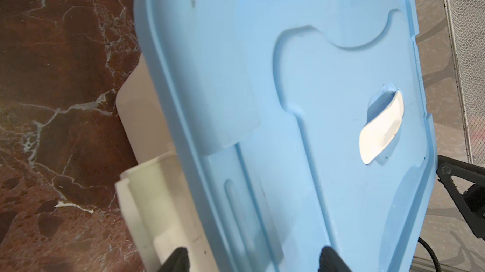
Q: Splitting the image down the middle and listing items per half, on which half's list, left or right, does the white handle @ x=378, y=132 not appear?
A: Left.
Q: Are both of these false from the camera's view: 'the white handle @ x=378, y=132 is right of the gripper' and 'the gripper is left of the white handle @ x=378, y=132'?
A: No.
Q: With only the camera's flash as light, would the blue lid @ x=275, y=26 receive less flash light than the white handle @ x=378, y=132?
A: No.
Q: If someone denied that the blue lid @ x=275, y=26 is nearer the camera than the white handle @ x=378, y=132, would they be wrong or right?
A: Wrong.
